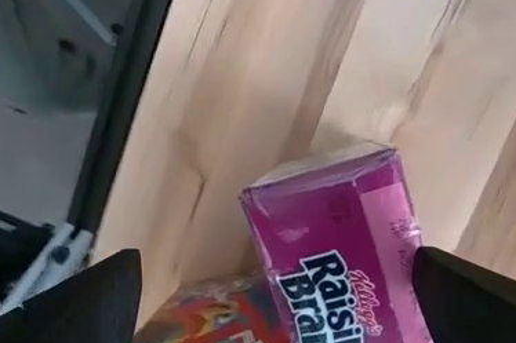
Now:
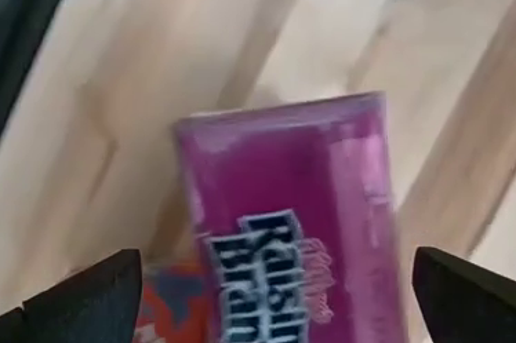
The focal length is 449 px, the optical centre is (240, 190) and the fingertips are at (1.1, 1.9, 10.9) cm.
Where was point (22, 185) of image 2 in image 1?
[133, 218]
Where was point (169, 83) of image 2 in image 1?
[245, 124]
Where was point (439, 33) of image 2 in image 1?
[497, 42]
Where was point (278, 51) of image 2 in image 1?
[339, 83]
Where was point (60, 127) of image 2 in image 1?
[159, 168]
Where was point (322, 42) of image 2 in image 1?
[380, 66]
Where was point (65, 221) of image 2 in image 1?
[170, 246]
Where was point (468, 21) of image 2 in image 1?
out of view
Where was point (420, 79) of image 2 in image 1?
[481, 88]
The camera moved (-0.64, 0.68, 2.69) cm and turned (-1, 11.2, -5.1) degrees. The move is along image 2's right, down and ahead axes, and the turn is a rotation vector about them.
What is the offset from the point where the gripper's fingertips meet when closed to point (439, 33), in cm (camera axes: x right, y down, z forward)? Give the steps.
Same point in image 1: (497, 42)
Lens distortion: small
With the camera's turn undone = (497, 42) rotated by (1, -11.2, 5.1) degrees = (403, 64)
Shift in x = 403 − 439 = -36 px
Pixels from centre = 403 − 240 = 163 px
Depth = (focal length × move right − pixels from centre × move ahead) / shift = (449 × (-0.64) − 163 × 2.69) / (-36) = (-287.36 − 438.47) / (-36) = -725.83 / (-36) = 20.2 cm
Right of the camera = (x − centre x) × depth / focal length = (439 − 240) × 20.2 / 449 = 9.0 cm
Down from the camera = (y − centre y) × depth / focal length = (33 − 190) × 20.2 / 449 = -7.1 cm
From the fingertips = (right, down, depth) − fingertips = (9.0, -7.1, 20.2) − (1.1, 1.9, 10.9) = (7.9, -9.0, 9.3) cm
Between the fingers? no
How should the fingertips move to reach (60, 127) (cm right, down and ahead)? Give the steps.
Same point in image 1: (159, 168)
Lens distortion: small
With the camera's turn undone = (159, 168) rotated by (1, -11.2, 5.1) degrees = (67, 147)
Shift in y = 147 − 127 = 20 px
Pixels from centre = 147 − 190 = -43 px
Depth = (focal length × move down − pixels from centre × move ahead) / shift = (449 × 0.68 − (-43) × 2.69) / 20 = (305.32 − (-115.67)) / 20 = 420.99 / 20 = 21.0 cm
Right of the camera = (x − centre x) × depth / focal length = (60 − 240) × 21.0 / 449 = -8.4 cm
Down from the camera = (y − centre y) × depth / focal length = (127 − 190) × 21.0 / 449 = -2.9 cm
From the fingertips = (right, down, depth) − fingertips = (-8.4, -2.9, 21.0) − (1.1, 1.9, 10.9) = (-9.5, -4.8, 10.1) cm
Between the fingers? no
